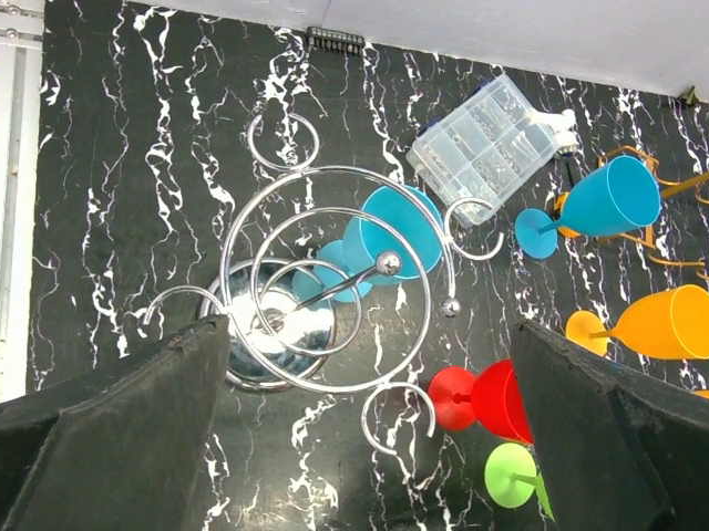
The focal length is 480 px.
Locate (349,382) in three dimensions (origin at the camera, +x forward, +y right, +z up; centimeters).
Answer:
(53.9, -0.5, -13.2)

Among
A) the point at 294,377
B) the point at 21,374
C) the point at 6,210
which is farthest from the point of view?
the point at 6,210

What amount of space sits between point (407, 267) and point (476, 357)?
0.823 feet

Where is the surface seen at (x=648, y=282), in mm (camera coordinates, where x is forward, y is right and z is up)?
(727, 463, -27)

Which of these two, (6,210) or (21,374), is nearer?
(21,374)

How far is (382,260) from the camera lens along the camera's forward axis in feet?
0.799

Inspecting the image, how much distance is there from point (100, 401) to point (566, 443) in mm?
95

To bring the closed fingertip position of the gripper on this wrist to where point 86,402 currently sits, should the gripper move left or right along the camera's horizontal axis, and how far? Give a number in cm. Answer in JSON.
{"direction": "left", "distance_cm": 4.9}

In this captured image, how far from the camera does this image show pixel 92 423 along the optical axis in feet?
0.262

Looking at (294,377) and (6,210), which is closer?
(294,377)

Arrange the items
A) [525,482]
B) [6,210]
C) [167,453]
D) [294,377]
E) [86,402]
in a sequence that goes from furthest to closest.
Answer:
[525,482], [6,210], [294,377], [167,453], [86,402]

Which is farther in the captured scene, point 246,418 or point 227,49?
point 227,49

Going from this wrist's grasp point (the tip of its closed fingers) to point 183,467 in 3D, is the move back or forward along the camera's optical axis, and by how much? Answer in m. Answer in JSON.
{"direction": "back", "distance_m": 0.033}

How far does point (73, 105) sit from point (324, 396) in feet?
1.338

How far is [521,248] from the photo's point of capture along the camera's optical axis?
659mm

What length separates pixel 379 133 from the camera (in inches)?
24.74

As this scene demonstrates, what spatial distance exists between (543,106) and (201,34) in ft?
1.663

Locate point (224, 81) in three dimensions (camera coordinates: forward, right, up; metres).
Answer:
(0.575, -0.153, 0.218)

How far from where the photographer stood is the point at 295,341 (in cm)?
50.0

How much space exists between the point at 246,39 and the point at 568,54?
0.487 metres

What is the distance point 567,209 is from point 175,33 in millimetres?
515

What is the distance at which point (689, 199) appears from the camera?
80.5 cm

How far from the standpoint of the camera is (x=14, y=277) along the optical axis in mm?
468

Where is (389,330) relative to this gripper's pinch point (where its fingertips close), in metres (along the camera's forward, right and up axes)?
(0.419, 0.038, -0.058)

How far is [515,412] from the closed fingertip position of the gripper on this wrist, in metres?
0.321

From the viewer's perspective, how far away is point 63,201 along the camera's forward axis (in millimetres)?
489

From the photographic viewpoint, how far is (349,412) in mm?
531
